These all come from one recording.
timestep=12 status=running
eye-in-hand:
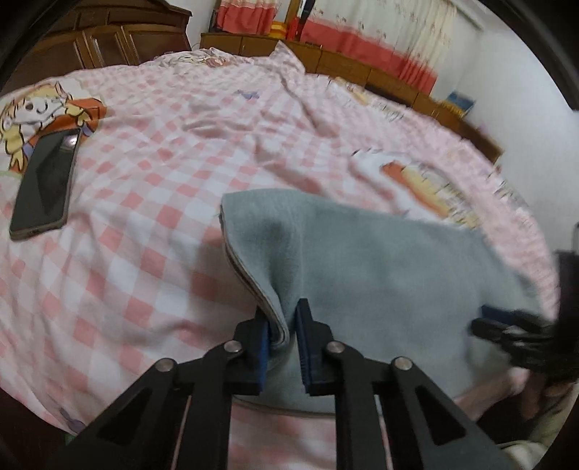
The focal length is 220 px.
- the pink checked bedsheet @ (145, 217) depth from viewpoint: 5.2 inches
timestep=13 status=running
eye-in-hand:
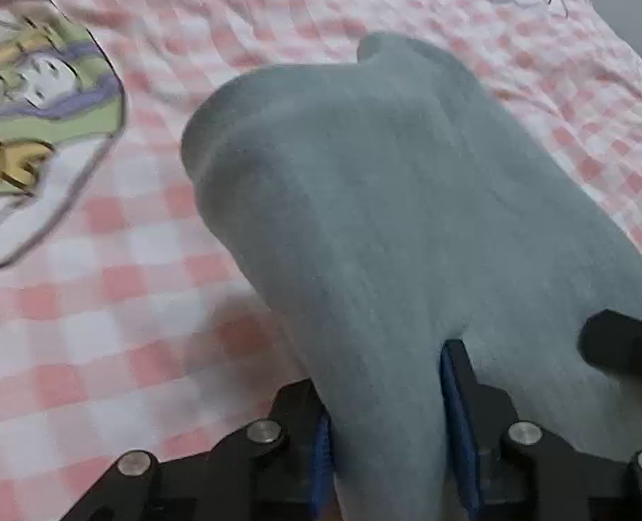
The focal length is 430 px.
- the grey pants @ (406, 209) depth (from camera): 4.6 inches
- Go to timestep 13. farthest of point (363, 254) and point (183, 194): point (183, 194)
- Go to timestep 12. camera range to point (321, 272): 5.8 inches
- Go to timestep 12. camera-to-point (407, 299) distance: 5.8 inches
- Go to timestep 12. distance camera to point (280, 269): 4.6 inches
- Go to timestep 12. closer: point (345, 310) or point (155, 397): point (155, 397)
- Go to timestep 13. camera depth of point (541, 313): 5.0 inches
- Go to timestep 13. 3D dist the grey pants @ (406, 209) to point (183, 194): 4.5 inches
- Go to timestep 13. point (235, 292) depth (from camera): 6.8 inches
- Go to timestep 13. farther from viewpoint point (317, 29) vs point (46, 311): point (317, 29)
